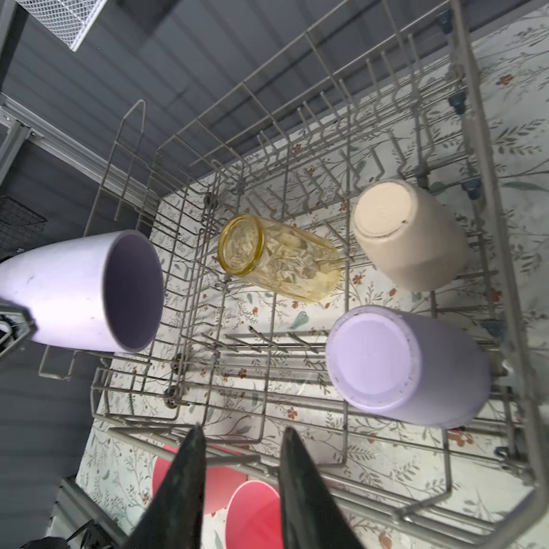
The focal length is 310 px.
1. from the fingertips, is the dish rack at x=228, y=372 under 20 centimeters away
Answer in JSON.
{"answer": false}
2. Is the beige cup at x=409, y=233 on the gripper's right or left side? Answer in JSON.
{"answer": "right"}
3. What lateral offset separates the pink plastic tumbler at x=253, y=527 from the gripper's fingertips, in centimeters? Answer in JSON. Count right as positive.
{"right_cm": 1.3}
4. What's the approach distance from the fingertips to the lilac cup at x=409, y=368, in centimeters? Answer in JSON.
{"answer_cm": 6.7}
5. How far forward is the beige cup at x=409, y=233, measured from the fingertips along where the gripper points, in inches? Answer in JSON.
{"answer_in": 6.0}
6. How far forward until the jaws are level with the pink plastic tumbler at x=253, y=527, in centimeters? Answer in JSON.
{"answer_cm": 10.0}
